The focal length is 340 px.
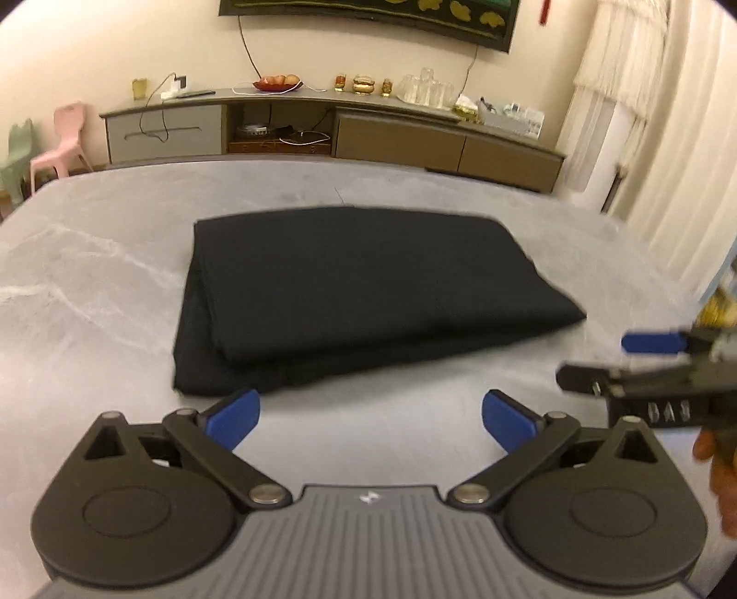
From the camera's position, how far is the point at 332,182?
0.440 meters

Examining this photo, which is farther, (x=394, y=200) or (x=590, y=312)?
(x=394, y=200)

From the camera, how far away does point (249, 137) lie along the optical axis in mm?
1378

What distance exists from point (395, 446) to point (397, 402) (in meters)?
0.030

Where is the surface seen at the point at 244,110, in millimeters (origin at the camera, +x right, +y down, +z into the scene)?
(-638, -973, 1390)

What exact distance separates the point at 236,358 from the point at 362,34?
1786mm

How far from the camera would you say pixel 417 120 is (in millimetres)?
1348

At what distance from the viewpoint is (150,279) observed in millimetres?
246

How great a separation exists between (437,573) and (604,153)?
202.3cm

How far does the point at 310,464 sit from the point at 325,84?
71.22 inches

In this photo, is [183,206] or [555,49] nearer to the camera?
[183,206]

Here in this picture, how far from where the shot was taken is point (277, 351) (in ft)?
0.609

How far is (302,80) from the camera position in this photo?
1.443m

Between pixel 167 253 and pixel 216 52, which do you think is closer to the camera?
pixel 167 253

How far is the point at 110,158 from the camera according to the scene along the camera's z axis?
1.209m

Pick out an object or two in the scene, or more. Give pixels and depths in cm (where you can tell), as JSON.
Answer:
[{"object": "grey marbled table", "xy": [92, 300], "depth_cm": 21.6}, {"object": "long low sideboard", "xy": [323, 125], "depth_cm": 149.9}, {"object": "black garment", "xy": [350, 286]}]

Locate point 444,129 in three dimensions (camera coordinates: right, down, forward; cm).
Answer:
(30.3, -80.5, 136.5)

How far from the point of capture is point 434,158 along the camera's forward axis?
4.764 feet
